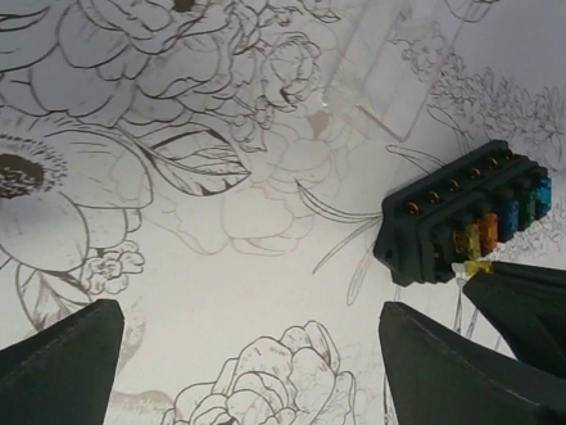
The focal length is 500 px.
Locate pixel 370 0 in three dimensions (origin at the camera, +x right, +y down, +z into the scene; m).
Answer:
(0.038, -0.093, 0.231)

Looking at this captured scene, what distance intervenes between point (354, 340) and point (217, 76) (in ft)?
0.53

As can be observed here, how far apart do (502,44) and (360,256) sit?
0.467 ft

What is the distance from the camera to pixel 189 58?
18.9 cm

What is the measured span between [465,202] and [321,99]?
0.09 meters

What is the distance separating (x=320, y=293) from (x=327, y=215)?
0.04m

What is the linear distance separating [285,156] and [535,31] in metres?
0.18

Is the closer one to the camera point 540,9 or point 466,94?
point 466,94

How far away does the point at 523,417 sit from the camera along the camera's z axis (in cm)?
7.0

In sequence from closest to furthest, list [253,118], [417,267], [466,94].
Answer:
1. [253,118]
2. [417,267]
3. [466,94]

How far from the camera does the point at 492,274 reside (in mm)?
225

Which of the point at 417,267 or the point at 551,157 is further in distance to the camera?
the point at 551,157

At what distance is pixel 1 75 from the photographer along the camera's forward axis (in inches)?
6.12

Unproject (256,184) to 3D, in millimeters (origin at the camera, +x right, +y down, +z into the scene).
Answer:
(-12, -12, 217)

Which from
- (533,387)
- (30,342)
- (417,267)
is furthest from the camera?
(417,267)

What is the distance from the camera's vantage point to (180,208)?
200 millimetres

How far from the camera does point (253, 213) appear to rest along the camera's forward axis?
0.722 ft

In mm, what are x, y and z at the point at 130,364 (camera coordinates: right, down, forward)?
(-63, 63, 201)

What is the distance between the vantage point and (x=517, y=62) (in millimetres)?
300

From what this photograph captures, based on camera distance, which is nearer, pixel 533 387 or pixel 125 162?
pixel 533 387

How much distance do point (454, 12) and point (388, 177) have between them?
8.8 centimetres

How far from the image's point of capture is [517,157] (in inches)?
11.44

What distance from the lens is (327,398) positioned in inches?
10.79
